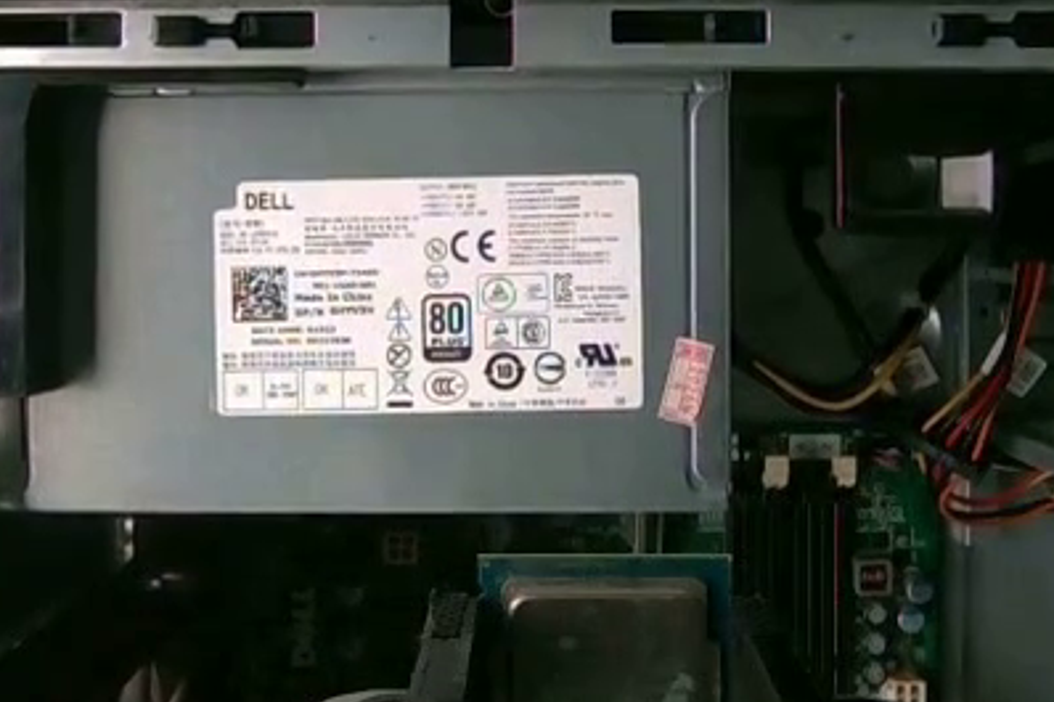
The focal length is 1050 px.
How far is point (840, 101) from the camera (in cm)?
19.2
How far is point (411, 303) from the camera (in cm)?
19.0
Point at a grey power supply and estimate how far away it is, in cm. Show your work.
Pixel: (377, 298)
Opposite edges: (96, 294), (726, 294)
Size in pixels = 726 - 96 = 630 px
Actual size ~ 11.5 cm
Distance = focal length * actual size / size in pixels = 1050 * 11.5 / 630 = 19.2 cm
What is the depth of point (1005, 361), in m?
0.288
